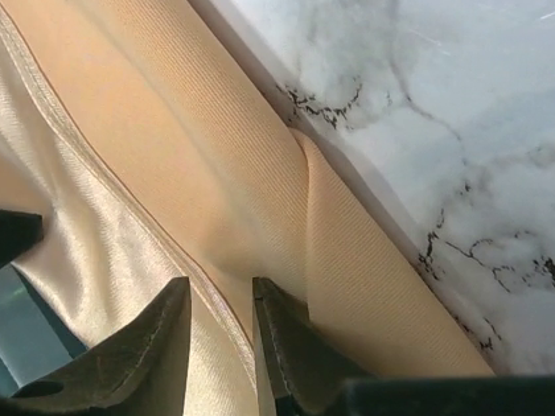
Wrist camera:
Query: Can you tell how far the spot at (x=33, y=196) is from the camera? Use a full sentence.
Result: Looking through the camera, the spot at (x=33, y=196) is about 202 mm away.
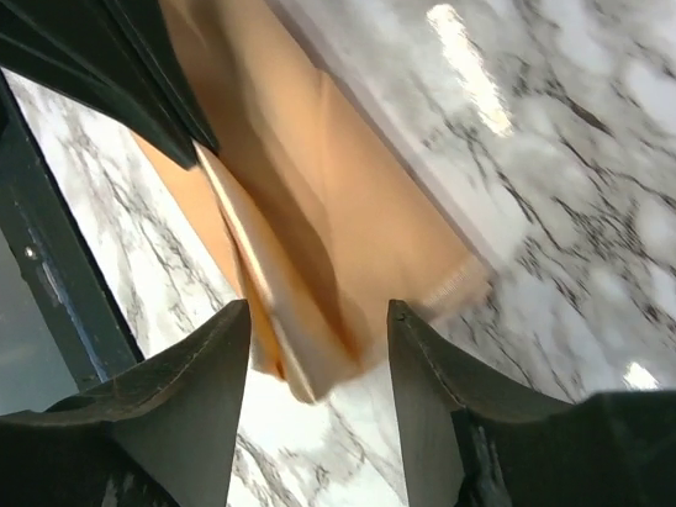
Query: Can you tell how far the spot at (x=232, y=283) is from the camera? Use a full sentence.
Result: Looking through the camera, the spot at (x=232, y=283) is about 232 mm away.
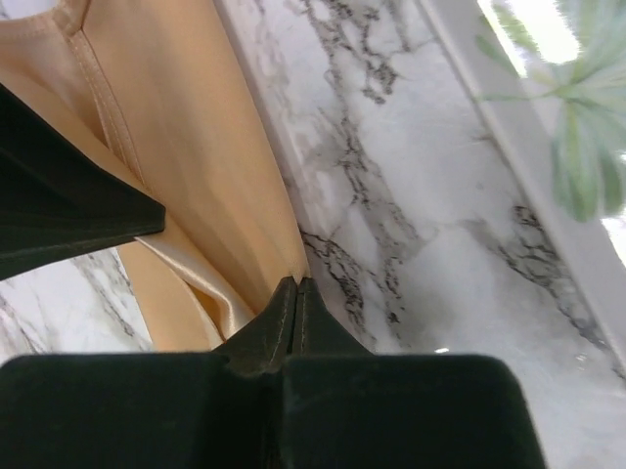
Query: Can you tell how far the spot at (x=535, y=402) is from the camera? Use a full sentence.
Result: Looking through the camera, the spot at (x=535, y=402) is about 130 mm away.
